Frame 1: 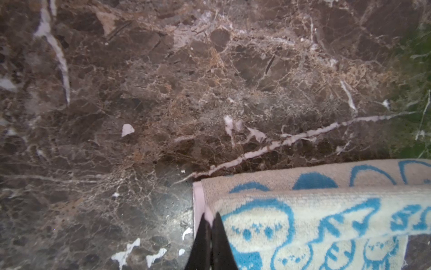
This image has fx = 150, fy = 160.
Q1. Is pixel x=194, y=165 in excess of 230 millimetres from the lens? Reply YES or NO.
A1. NO.

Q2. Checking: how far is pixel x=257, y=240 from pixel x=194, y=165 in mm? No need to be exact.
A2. The segment joining pixel x=257, y=240 and pixel x=194, y=165 has a length of 70 millimetres.

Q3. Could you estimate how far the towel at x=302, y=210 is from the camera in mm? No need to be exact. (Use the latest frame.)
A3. In camera coordinates, the towel at x=302, y=210 has a depth of 104 millimetres.

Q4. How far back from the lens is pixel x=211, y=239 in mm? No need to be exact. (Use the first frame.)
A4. The depth at pixel x=211, y=239 is 72 millimetres.

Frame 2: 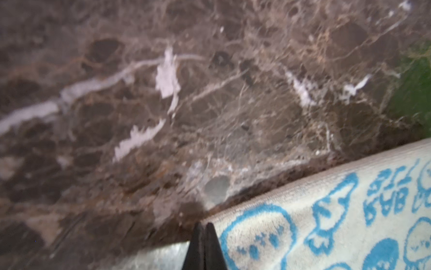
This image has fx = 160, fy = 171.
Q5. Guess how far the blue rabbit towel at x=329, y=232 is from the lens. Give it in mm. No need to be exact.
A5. The depth of the blue rabbit towel at x=329, y=232 is 128 millimetres.

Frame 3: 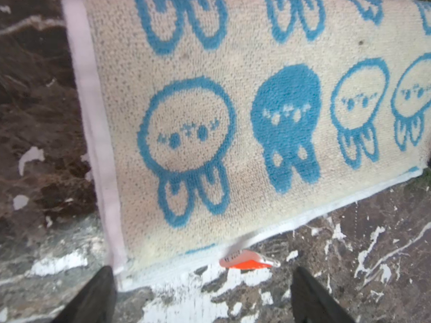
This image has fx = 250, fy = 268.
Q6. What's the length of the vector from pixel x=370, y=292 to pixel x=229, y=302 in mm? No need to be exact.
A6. A straight line from pixel x=370, y=292 to pixel x=229, y=302 would be 166 millimetres long.

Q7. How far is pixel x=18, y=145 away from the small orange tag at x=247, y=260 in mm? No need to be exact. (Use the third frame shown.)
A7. The small orange tag at x=247, y=260 lies at a distance from pixel x=18, y=145 of about 135 millimetres.

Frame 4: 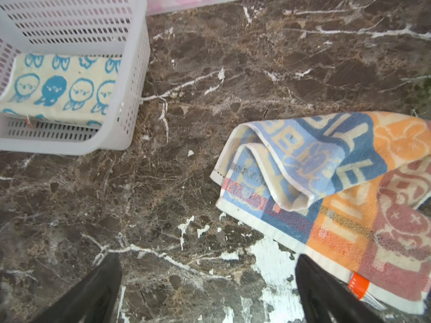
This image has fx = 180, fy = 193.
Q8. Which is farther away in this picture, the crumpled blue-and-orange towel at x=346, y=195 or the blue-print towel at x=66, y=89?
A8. Of the crumpled blue-and-orange towel at x=346, y=195 and the blue-print towel at x=66, y=89, the one farther from the camera is the blue-print towel.

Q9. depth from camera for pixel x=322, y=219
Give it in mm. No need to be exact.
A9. Pixel x=322, y=219 sits 244 millimetres from the camera.

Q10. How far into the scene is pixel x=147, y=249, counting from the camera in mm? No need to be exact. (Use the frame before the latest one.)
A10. Pixel x=147, y=249 sits 117 millimetres from the camera.

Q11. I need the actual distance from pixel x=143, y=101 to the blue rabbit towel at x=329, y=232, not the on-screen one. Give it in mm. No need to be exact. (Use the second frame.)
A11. The 3D distance between pixel x=143, y=101 and the blue rabbit towel at x=329, y=232 comes to 155 millimetres.

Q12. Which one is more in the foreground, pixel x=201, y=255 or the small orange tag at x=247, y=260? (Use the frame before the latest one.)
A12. Between the small orange tag at x=247, y=260 and pixel x=201, y=255, the nearer to the camera turns out to be pixel x=201, y=255.

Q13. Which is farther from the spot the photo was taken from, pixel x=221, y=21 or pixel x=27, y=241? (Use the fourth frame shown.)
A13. Seen from the camera, of pixel x=221, y=21 and pixel x=27, y=241 the further one is pixel x=221, y=21.

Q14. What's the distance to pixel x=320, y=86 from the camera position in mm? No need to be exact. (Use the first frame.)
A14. Pixel x=320, y=86 is at a depth of 148 millimetres.

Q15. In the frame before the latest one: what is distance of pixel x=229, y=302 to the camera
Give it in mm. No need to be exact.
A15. From the lens, pixel x=229, y=302 is about 177 millimetres away.

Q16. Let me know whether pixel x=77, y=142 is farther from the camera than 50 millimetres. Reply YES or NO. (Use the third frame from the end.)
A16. YES.

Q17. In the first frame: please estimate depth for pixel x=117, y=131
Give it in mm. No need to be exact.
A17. The z-distance from the camera to pixel x=117, y=131 is 120 millimetres.

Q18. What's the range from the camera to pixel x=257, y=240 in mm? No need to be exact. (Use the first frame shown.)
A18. From the lens, pixel x=257, y=240 is about 103 millimetres away.

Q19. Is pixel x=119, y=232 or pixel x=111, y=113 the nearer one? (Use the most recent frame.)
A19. Of the two, pixel x=119, y=232 and pixel x=111, y=113, the one nearest the camera is pixel x=111, y=113.

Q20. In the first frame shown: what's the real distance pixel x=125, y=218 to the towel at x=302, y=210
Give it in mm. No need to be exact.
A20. Straight-line distance, pixel x=125, y=218 to the towel at x=302, y=210: 140 millimetres.

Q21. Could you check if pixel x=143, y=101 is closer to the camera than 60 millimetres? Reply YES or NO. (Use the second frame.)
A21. NO.

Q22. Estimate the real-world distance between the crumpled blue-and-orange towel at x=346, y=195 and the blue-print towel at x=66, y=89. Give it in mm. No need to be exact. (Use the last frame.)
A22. Measured in 3D, the distance from the crumpled blue-and-orange towel at x=346, y=195 to the blue-print towel at x=66, y=89 is 470 millimetres.

